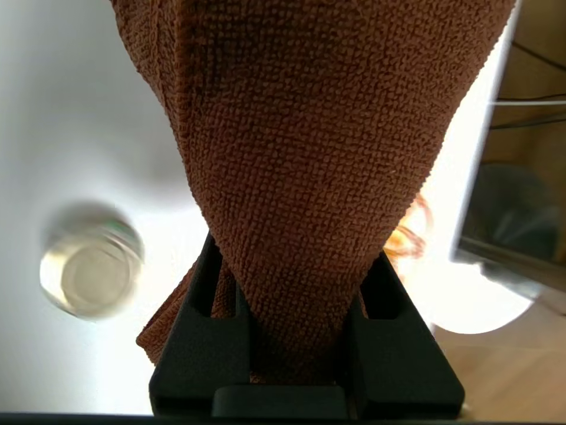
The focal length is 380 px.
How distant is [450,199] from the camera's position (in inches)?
14.50

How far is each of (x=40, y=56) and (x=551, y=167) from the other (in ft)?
3.71

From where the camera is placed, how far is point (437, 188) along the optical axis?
362mm

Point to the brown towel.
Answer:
[306,148]

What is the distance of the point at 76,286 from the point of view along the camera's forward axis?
23.6 cm

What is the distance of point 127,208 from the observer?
0.27 meters

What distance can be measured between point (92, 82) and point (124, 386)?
9.18 inches

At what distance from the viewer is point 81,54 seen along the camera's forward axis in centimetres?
24.8

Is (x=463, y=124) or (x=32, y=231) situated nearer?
(x=32, y=231)

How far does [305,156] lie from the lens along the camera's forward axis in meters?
0.07

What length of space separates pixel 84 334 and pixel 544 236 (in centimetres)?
113.5

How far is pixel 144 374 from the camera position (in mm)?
298

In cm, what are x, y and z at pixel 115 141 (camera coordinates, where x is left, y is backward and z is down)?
(12.0, -26.4, -5.1)

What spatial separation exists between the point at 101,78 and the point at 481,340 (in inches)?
50.91

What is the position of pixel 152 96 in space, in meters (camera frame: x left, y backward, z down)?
(0.094, -0.267, -0.083)

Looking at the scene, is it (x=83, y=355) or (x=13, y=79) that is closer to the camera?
(x=13, y=79)

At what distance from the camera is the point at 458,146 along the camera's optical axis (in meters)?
0.36

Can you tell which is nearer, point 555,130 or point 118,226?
point 118,226
